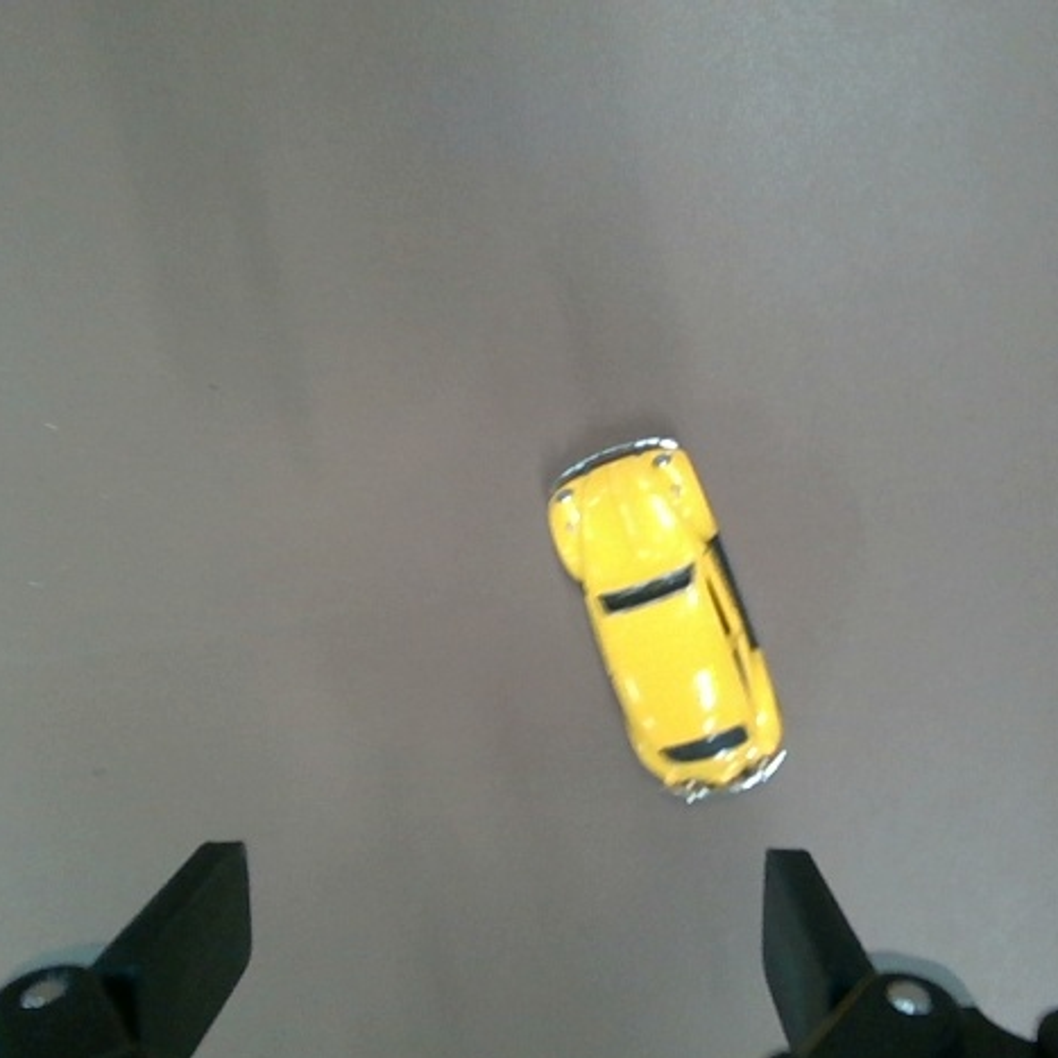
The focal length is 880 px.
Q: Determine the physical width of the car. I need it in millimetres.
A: 42mm or so.
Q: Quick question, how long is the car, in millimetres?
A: I'd say 109mm.
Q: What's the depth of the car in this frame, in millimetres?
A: Somewhere near 244mm.
